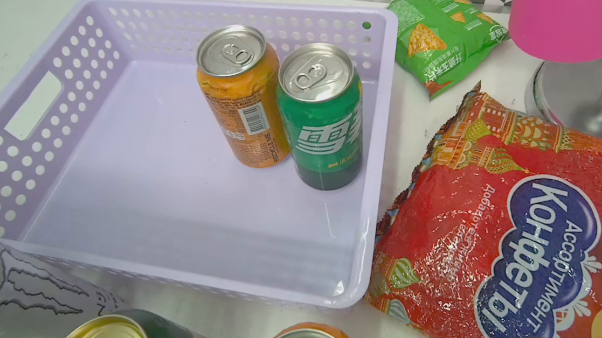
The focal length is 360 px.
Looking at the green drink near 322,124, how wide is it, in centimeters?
6
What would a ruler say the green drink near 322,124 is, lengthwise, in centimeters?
12
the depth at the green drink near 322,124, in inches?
10
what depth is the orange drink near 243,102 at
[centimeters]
28
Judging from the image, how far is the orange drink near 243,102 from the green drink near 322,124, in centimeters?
7
